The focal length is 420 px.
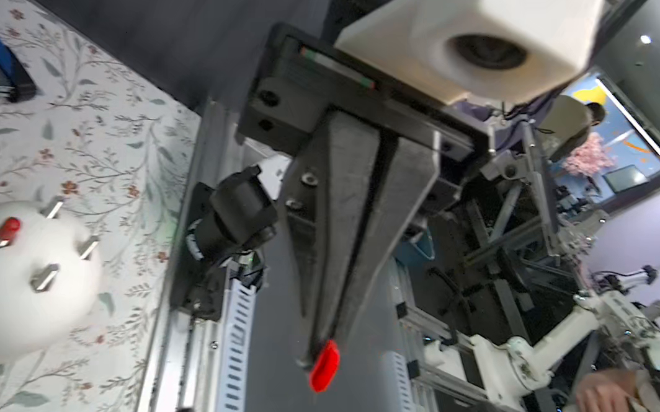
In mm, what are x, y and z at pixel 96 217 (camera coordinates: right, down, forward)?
(-277, 12, 494)

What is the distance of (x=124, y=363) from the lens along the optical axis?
0.440m

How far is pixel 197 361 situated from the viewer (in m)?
0.502

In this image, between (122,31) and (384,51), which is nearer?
(384,51)

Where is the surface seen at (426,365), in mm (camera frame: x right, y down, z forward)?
(189, 292, 832)

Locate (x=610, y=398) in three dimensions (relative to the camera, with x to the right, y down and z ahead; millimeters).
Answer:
(492, 315, 746)

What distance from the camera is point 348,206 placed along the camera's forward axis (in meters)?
0.151

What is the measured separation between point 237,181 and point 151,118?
245mm

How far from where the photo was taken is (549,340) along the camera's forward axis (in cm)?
97.8

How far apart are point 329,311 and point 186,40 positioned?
676 millimetres

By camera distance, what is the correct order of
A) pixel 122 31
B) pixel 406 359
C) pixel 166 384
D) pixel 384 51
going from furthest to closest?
pixel 406 359 → pixel 122 31 → pixel 166 384 → pixel 384 51

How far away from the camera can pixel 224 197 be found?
497 millimetres

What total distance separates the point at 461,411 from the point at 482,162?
33.71 inches

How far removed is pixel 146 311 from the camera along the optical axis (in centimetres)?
48.4

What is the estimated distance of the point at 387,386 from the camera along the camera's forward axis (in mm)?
743

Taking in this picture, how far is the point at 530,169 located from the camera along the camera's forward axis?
0.677 meters

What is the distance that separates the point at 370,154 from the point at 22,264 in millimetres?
292

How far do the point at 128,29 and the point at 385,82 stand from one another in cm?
67.3

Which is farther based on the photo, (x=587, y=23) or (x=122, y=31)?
(x=122, y=31)

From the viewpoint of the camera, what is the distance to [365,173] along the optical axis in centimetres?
15.4

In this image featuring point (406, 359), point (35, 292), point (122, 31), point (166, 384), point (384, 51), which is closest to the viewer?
point (384, 51)

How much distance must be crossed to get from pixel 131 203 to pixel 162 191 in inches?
2.16

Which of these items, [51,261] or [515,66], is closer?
[515,66]
